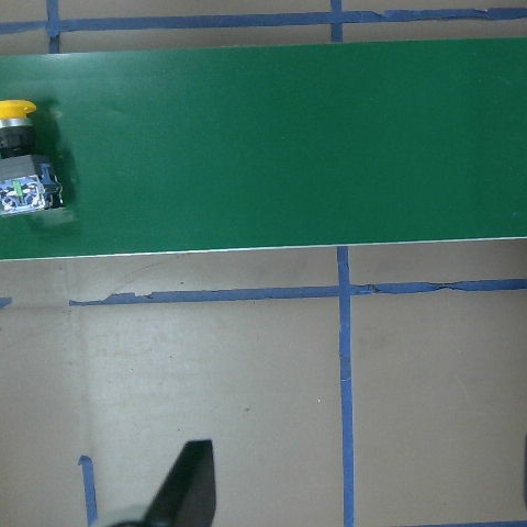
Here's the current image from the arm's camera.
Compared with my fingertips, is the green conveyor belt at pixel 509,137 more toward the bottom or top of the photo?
top
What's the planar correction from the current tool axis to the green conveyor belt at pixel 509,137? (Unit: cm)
12.5 centimetres right and 12.7 centimetres up
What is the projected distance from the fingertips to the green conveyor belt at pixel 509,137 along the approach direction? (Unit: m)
0.244 metres
